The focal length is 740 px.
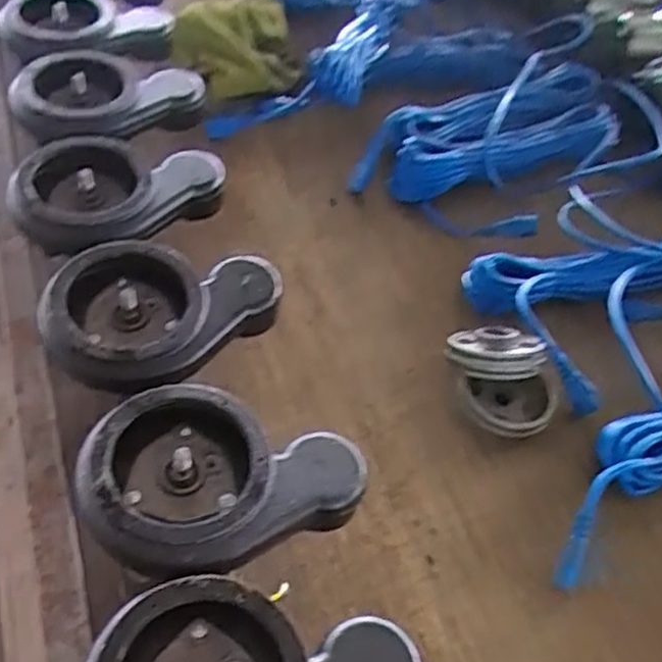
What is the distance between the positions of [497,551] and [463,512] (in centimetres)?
4.3

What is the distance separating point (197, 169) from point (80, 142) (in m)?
0.10

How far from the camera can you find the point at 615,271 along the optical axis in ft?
2.76

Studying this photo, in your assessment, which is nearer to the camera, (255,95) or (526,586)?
(526,586)

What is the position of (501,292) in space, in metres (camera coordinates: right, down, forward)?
(0.185, -0.043, 0.820)

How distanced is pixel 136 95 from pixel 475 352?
0.41m

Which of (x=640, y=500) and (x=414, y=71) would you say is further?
(x=414, y=71)

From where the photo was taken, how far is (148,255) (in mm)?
552

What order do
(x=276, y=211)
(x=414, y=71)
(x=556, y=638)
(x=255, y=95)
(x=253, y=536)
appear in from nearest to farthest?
(x=253, y=536) → (x=556, y=638) → (x=276, y=211) → (x=255, y=95) → (x=414, y=71)

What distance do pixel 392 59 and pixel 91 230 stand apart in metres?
0.71

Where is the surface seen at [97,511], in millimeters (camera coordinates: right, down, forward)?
(-135, 104, 423)

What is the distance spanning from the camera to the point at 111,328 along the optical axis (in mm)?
522

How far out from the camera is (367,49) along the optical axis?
3.513 ft

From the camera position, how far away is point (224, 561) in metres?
0.42

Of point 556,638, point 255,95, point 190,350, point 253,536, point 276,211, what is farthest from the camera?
point 255,95

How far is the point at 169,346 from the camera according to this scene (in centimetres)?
50.6

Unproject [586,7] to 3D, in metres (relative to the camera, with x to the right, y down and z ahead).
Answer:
(0.425, -0.541, 1.253)

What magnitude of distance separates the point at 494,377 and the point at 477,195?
1.009ft

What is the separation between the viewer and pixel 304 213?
89.6 cm

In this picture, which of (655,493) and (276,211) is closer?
(655,493)

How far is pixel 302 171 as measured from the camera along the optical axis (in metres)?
0.95

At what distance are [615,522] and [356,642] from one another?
0.35m

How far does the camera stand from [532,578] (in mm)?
640
